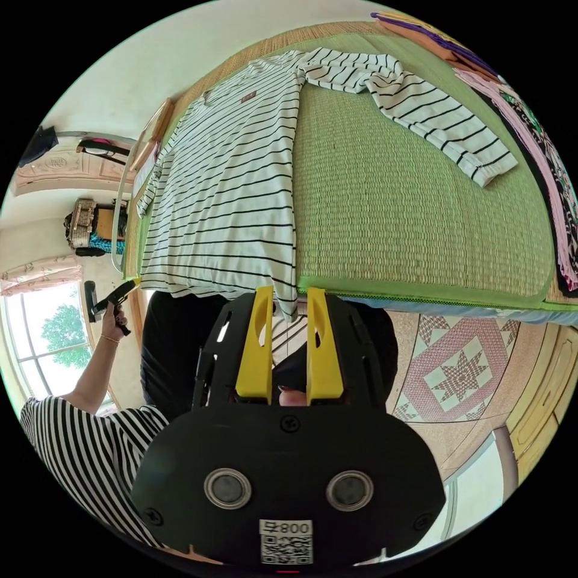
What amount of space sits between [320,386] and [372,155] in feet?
0.76

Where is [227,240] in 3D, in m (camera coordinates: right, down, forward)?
(-0.098, -0.079, 0.239)

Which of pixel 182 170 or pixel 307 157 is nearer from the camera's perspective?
pixel 307 157

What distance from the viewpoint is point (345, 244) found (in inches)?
6.70

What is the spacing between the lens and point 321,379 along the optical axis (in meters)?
0.06

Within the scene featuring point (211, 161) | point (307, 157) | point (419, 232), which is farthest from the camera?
point (211, 161)

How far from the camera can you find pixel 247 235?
22.1 cm

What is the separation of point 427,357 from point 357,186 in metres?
0.75

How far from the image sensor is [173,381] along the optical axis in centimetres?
29.4

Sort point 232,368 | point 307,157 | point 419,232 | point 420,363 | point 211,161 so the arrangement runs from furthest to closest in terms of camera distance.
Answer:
point 420,363 → point 211,161 → point 307,157 → point 419,232 → point 232,368

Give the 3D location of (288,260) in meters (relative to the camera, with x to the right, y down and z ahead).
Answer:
(-0.005, -0.037, 0.194)

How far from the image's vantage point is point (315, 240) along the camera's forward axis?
18.5 cm

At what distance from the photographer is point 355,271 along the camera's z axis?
0.17 m

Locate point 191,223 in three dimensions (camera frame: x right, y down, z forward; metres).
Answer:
(-0.202, -0.139, 0.287)

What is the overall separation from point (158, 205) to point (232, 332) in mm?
562

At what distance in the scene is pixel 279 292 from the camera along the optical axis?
0.20 metres

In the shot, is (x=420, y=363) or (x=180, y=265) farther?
(x=420, y=363)

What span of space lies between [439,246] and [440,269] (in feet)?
0.07

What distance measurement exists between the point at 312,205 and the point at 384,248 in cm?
9.6

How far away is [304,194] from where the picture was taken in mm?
187

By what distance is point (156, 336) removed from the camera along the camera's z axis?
13.43 inches

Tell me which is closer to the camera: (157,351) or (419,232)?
(419,232)

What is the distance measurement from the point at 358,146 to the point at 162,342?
1.755ft
